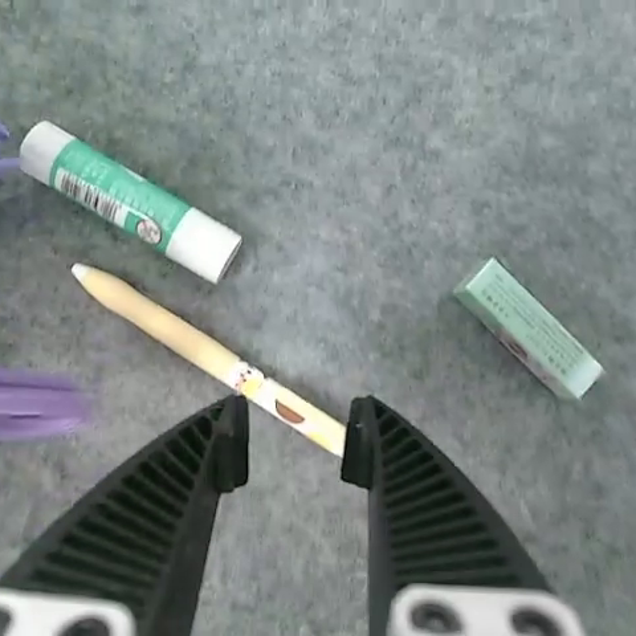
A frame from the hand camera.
Compute the real length of the eraser.
About 6.3 cm

How wide must the gripper open to fit around the glue stick?
About 2.0 cm

How wide is the eraser from the gripper's point of view?
About 2.2 cm

I'd like the real length of the glue stick, please.
About 8.7 cm

How far would I have to move to get from the pencil at (x=200, y=351) to the glue stick at (x=126, y=200) in a straight line?
About 6.0 cm

How far off is the glue stick from whoever took this picture?
About 21.4 cm

